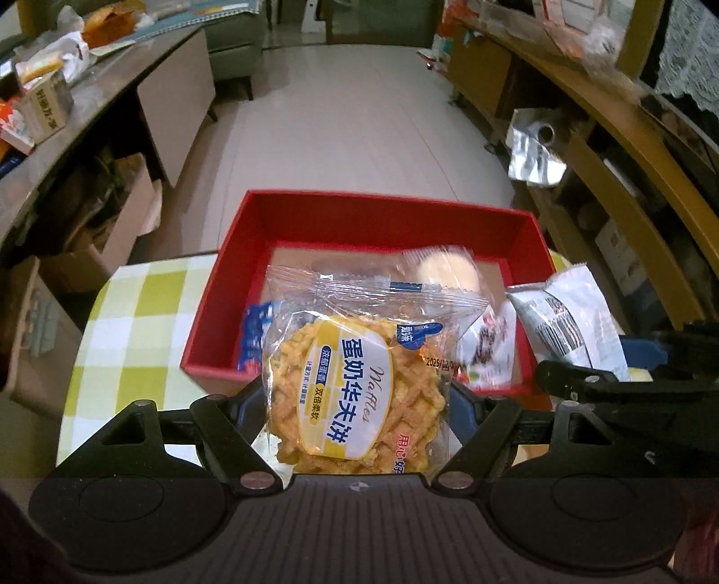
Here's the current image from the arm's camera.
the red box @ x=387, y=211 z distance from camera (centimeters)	31.0
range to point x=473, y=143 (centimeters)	98.8
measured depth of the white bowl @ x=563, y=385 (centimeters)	not in frame
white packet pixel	x=571, y=319
